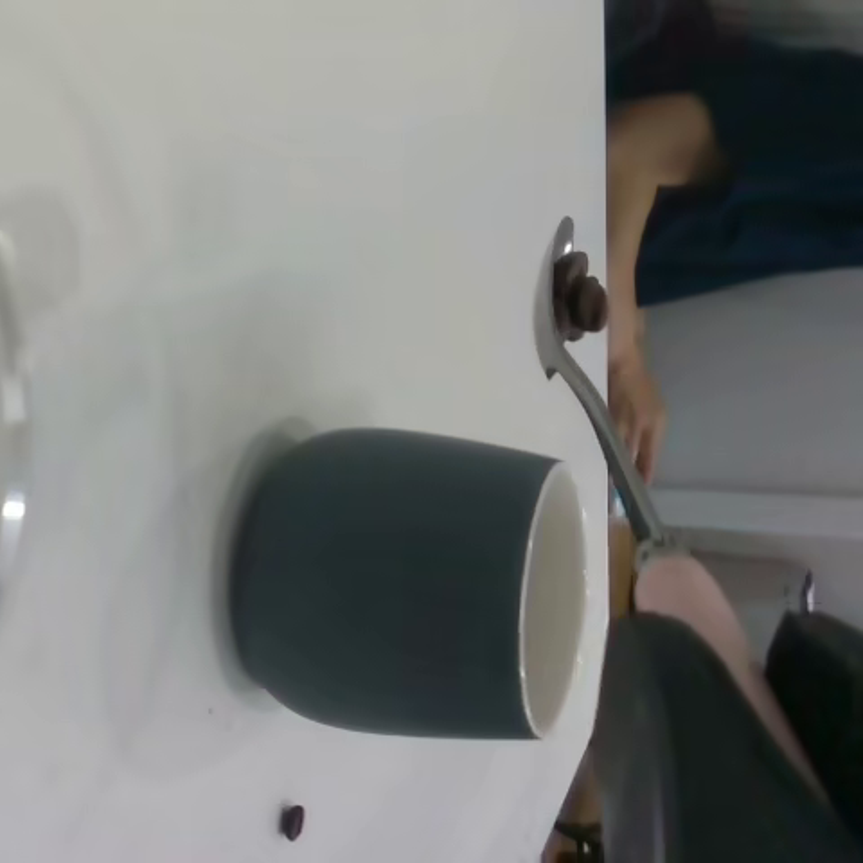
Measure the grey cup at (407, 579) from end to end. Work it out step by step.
Actual size ≈ 8.9 cm
Opposite edges: (388, 734), (425, 435)
Size in pixels = √((425 − 388)² + (734 − 435)²) = 301 px
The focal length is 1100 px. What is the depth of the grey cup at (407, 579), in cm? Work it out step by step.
Distance = focal length × actual size ÷ size in pixels = 1100 × 8.9 ÷ 301 = 32.5 cm
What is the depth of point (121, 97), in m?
0.276
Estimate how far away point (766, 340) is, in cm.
152.4
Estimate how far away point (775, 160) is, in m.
1.153
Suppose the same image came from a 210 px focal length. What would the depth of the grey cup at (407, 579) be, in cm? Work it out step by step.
Distance = focal length × actual size ÷ size in pixels = 210 × 8.9 ÷ 301 = 6.2 cm
